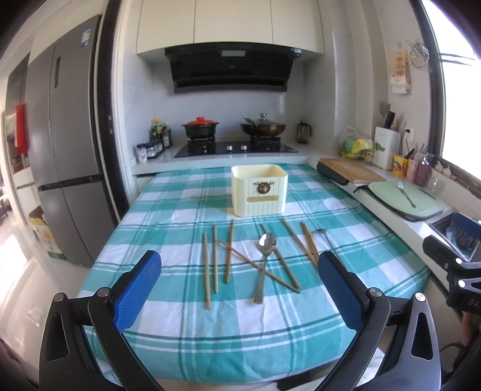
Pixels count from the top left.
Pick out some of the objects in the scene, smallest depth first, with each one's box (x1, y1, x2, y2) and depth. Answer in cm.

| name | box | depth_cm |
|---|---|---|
| wooden chopstick | [300, 222, 319, 258] | 41.6 |
| silver spoon | [253, 232, 276, 304] | 42.8 |
| wooden cutting board | [320, 158, 386, 183] | 72.6 |
| white knife block | [372, 127, 400, 171] | 78.6 |
| black range hood | [165, 42, 301, 93] | 105.8 |
| black pot | [182, 117, 219, 140] | 110.8 |
| black gas stove | [175, 137, 297, 158] | 116.7 |

